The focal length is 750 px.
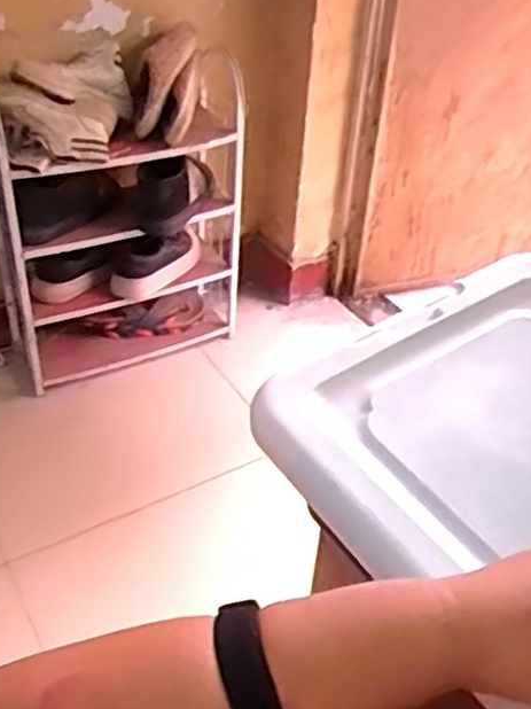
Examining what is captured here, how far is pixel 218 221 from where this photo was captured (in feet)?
5.562

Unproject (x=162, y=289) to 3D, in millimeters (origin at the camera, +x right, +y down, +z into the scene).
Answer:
(-220, -139, 1590)

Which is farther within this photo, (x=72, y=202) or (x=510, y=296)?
(x=72, y=202)

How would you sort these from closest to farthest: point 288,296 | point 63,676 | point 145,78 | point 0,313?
point 63,676 < point 145,78 < point 0,313 < point 288,296

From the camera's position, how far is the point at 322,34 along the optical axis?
157.3cm

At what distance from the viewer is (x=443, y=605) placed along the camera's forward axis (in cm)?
34.3

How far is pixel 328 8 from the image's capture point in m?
1.541

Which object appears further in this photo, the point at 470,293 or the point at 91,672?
the point at 470,293

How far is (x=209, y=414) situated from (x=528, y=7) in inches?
45.00

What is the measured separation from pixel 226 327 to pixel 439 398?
1.241 metres

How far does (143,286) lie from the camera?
5.144ft

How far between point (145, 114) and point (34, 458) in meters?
0.698

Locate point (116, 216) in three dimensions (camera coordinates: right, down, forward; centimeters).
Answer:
(-29.0, -26.9, 144.3)

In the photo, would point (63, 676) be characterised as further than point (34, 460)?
No

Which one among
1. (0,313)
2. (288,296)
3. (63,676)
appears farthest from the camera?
(288,296)

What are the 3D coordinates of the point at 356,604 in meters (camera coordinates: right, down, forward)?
(0.041, 0.113, 0.347)

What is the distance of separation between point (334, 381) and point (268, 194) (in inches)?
56.59

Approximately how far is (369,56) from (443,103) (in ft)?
0.721

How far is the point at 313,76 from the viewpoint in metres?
1.608

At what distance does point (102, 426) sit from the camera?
1543mm

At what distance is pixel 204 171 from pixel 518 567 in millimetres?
1336

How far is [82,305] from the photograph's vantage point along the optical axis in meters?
1.540

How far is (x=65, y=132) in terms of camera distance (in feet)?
4.394
